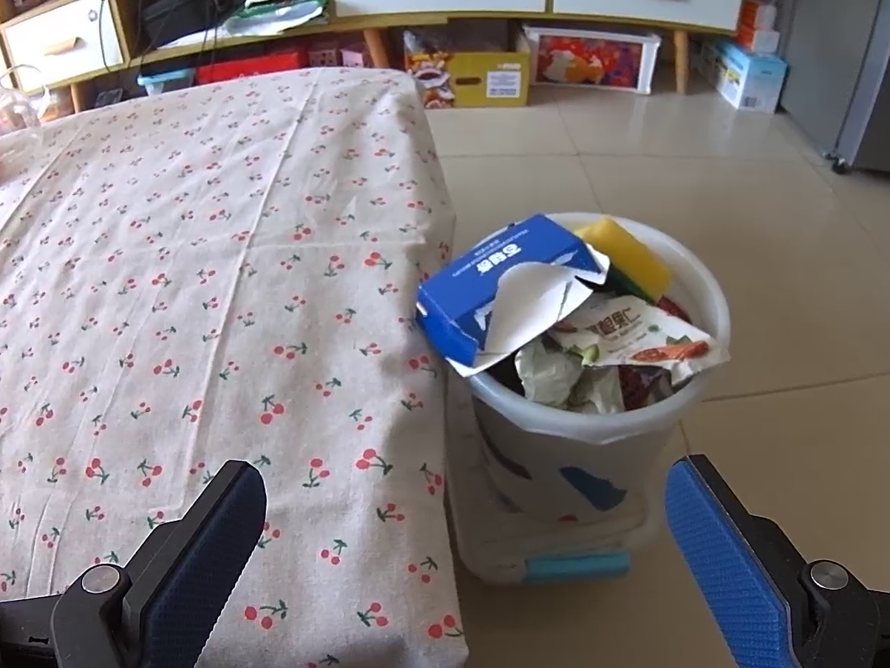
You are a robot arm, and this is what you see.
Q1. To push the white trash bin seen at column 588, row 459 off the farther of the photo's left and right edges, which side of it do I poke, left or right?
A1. right

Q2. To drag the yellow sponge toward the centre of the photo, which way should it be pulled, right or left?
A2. left

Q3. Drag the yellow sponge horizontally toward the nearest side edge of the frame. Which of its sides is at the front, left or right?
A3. right

